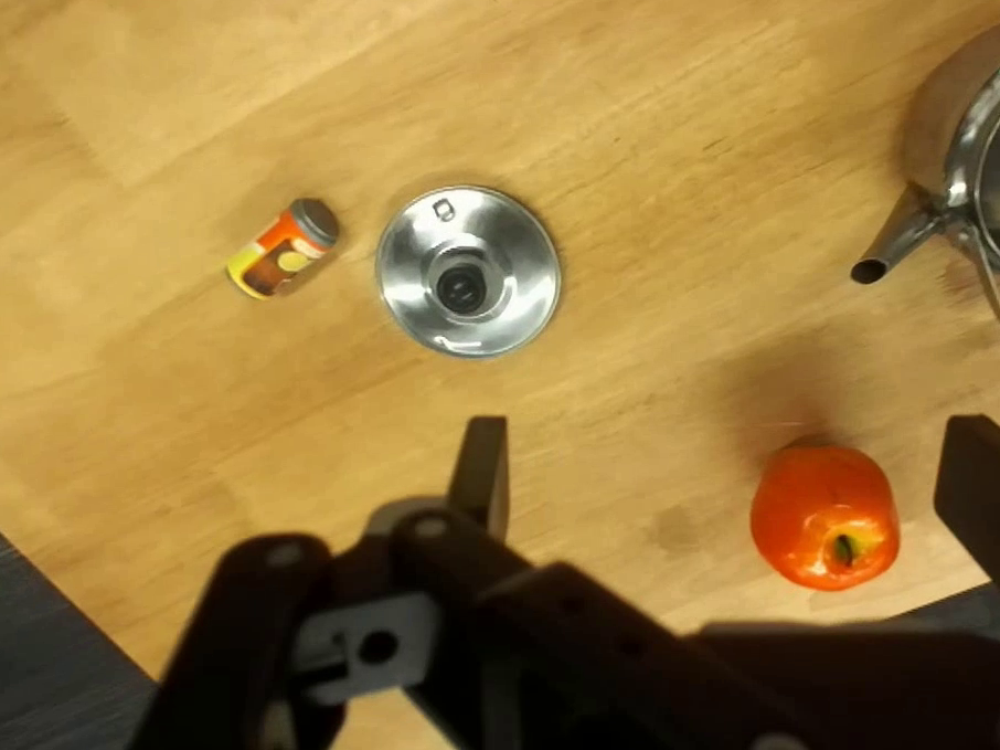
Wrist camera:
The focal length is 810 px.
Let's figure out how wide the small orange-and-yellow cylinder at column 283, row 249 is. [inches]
1.0 inches

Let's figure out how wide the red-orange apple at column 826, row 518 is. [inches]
2.9 inches

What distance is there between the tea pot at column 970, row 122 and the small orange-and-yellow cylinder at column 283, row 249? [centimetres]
31.5 centimetres

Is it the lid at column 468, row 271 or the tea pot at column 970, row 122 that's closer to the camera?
the tea pot

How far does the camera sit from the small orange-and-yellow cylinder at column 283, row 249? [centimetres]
39.5 centimetres

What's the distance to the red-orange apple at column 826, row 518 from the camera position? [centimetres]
40.3 centimetres

